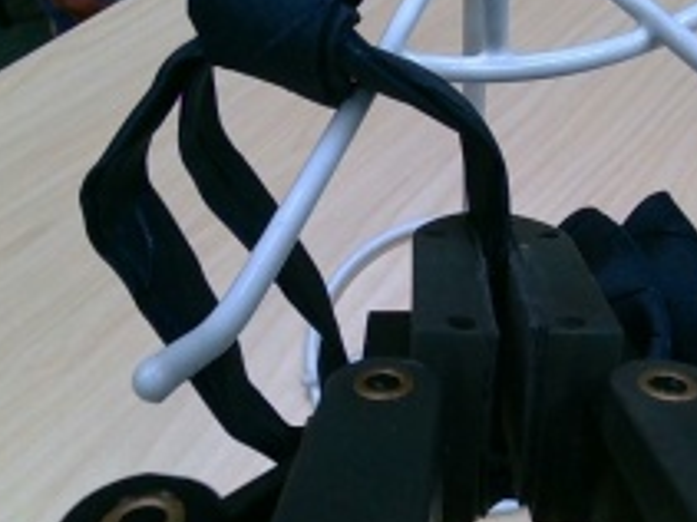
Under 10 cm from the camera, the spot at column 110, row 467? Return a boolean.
false
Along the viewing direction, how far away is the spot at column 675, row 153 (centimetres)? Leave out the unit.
34.5
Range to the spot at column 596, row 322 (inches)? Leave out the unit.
3.2
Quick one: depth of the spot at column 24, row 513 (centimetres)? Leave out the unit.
28.0
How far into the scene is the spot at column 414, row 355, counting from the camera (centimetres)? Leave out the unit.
8.5
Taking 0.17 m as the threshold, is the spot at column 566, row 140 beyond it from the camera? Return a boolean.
true
